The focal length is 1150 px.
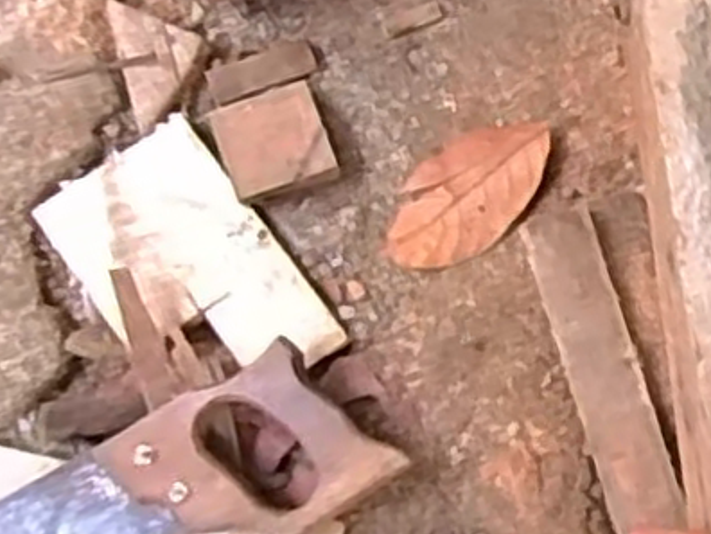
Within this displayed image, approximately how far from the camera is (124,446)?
652 mm

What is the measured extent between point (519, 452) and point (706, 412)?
140mm

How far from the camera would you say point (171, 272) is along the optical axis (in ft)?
2.29

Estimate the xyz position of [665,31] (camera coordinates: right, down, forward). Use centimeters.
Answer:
(15.6, -11.9, 56.0)

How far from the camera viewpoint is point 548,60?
0.68 m

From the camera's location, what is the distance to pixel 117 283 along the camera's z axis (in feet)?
2.21

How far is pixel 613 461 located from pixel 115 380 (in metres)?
0.29

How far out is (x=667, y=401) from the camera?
1.909ft

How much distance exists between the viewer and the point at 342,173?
0.71 m

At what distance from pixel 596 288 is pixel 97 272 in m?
0.29

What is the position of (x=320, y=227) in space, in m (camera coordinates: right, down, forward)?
(-0.018, -0.024, 0.706)

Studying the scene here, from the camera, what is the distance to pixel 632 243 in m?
0.60

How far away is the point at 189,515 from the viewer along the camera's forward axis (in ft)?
2.09

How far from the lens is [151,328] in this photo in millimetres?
676

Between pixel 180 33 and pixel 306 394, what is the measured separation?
0.820ft

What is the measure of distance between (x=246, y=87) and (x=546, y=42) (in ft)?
0.60

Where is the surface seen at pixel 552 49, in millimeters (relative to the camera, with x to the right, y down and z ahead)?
(118, -132, 682)
